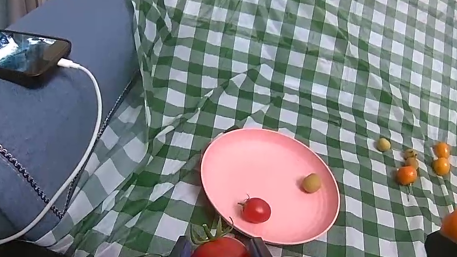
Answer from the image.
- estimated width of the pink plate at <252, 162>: 20.0 cm
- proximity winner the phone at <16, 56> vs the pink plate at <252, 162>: the phone
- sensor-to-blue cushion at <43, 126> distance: 26.0 cm
